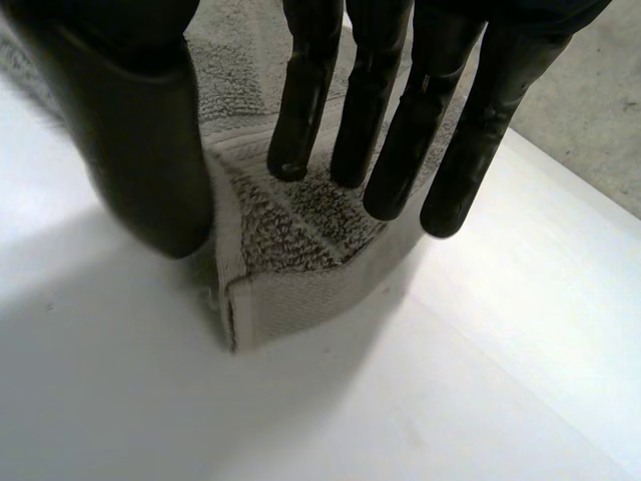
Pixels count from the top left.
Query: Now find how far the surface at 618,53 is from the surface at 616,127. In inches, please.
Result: 3.7 inches.
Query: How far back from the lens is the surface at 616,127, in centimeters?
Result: 53.9 centimeters.
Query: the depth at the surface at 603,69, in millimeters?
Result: 523 millimeters.
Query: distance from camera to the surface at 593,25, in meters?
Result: 0.513 meters.
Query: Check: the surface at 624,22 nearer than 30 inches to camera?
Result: Yep.
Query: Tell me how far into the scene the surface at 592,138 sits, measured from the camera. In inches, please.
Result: 21.9 inches.
